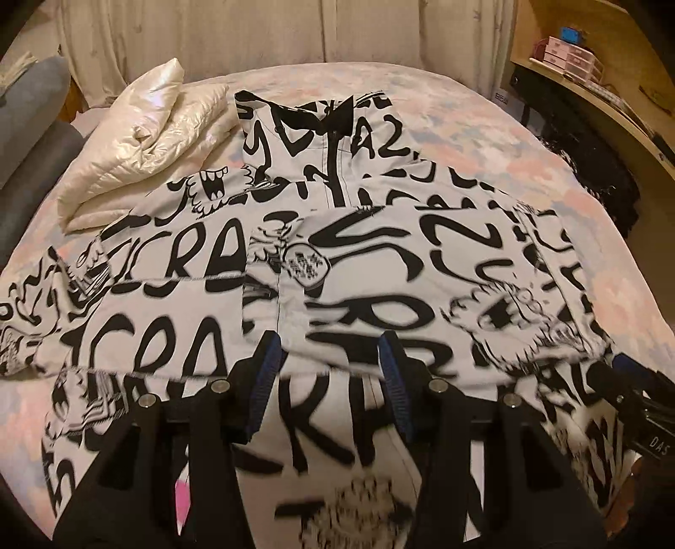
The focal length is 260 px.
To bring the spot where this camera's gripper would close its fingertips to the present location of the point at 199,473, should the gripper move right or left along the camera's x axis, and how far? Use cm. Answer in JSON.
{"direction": "left", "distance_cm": 3.1}

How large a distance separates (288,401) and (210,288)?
138 millimetres

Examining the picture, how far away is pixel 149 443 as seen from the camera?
0.152ft

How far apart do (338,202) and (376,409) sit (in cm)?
23.9

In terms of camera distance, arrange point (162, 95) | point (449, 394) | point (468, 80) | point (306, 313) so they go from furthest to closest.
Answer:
point (468, 80) > point (162, 95) > point (306, 313) > point (449, 394)

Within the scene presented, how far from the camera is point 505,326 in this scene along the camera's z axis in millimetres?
219

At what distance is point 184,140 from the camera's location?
33.2cm

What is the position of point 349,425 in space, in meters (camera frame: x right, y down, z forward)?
(0.012, 0.112, 0.164)

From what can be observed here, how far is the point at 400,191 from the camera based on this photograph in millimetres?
339

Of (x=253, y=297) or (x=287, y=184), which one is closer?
(x=253, y=297)

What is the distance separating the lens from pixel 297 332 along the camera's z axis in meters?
0.211

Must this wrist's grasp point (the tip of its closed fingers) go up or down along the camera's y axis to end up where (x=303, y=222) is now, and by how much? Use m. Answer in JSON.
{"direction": "up", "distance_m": 0.089}

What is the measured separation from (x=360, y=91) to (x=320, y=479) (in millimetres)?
922

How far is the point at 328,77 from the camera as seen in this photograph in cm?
78.2

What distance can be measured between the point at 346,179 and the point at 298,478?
346 millimetres

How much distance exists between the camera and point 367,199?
1.067ft

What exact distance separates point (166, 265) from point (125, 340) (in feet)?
0.330

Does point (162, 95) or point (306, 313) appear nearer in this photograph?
point (306, 313)

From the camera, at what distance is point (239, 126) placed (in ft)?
1.519

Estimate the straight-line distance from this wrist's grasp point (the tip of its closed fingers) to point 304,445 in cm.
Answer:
9.3

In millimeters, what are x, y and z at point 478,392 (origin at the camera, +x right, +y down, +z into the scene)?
(125, 105, 178)

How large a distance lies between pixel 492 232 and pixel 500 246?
25 millimetres

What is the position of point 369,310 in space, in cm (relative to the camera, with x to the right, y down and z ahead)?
(3.3, 3.6, 22.7)

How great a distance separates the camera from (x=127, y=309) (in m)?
0.222

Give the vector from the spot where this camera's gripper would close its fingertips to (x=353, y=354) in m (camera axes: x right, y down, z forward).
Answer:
(0.017, 0.033, 0.069)

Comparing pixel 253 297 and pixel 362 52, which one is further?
pixel 362 52

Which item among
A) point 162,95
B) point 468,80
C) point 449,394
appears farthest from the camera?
point 468,80
